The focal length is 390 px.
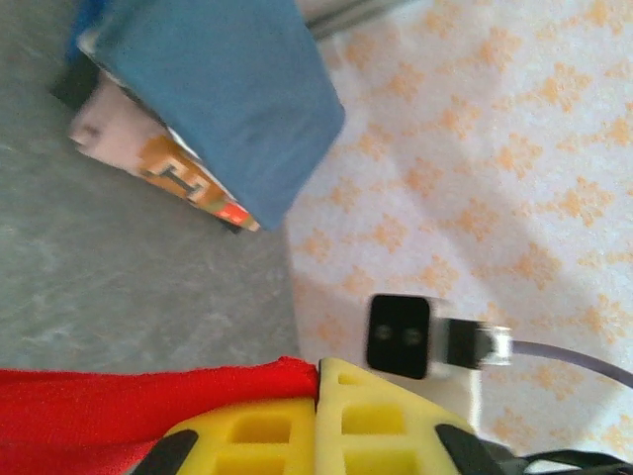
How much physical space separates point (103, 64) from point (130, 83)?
0.02 metres

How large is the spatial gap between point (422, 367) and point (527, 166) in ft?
1.31

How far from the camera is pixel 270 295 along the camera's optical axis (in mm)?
566

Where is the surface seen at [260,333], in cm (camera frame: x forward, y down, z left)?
(53.2, 13.1, 7.0)

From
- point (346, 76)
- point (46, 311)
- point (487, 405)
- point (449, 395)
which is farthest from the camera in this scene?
point (346, 76)

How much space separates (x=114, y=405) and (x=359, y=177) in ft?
1.82

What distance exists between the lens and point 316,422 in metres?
0.06

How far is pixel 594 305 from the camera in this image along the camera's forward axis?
460 mm

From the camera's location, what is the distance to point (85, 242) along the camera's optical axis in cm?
34.0

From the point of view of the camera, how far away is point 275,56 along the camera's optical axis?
37.7 cm

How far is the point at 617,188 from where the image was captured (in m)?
0.44

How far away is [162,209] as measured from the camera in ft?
1.37

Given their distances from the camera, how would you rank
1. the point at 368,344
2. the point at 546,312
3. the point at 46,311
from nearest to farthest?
the point at 368,344 → the point at 46,311 → the point at 546,312

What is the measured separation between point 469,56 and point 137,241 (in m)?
0.47

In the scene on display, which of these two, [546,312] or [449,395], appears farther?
[546,312]

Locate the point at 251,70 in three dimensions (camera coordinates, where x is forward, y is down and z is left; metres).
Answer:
(0.351, -0.152, 0.054)

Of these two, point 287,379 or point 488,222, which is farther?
point 488,222

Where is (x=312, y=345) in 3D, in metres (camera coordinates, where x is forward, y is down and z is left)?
(0.627, 0.173, -0.001)

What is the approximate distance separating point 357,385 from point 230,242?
0.45 m

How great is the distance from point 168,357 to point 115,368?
0.194ft

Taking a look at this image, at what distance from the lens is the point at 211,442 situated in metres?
0.06

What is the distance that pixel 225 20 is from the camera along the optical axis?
1.055 ft
